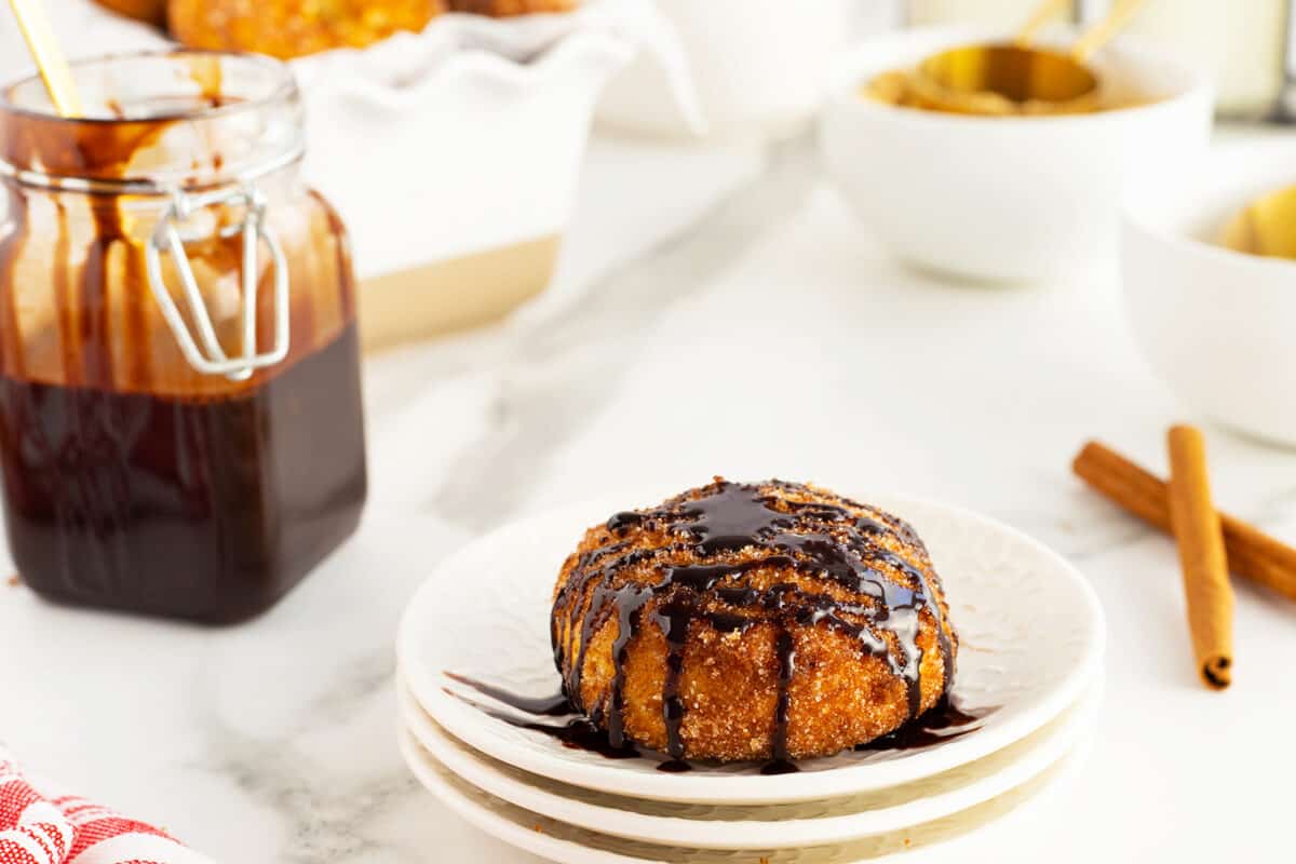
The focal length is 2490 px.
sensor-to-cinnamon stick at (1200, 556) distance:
607 millimeters.
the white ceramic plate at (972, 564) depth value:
569 millimeters.
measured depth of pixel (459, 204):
755 millimeters.
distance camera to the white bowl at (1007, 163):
788 millimeters.
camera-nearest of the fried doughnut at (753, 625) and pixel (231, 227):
The fried doughnut at (753, 625).
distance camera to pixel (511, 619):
558 millimeters.
